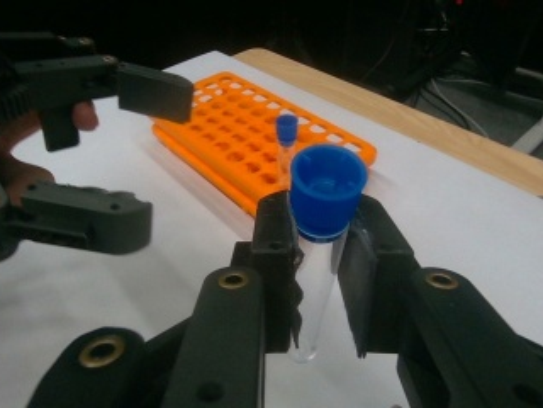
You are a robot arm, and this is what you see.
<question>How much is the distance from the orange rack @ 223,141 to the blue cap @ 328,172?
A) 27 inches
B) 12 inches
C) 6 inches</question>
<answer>B</answer>
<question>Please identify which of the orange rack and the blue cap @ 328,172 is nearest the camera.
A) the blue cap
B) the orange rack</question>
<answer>A</answer>
